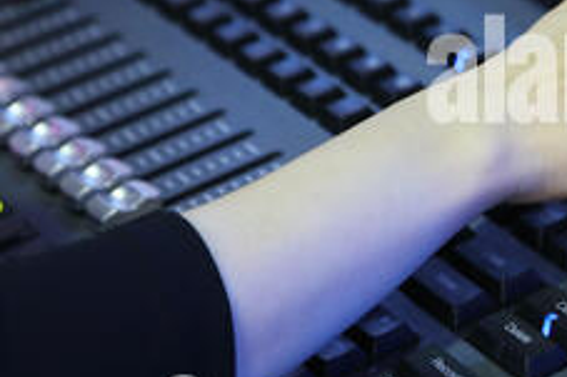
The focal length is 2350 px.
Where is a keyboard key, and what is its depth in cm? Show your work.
Location: (518, 348)
Edge pixels: (478, 325), (560, 368)
Size in the image = √((560 − 478)² + (368 − 325)²) = 93 px
Physical size ≈ 2.6 cm
Depth = focal length × physical size ÷ size in the image = 2350 × 2.6 ÷ 93 = 65.7 cm
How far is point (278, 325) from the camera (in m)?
0.66
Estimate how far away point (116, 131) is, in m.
0.79
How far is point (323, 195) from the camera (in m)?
0.68
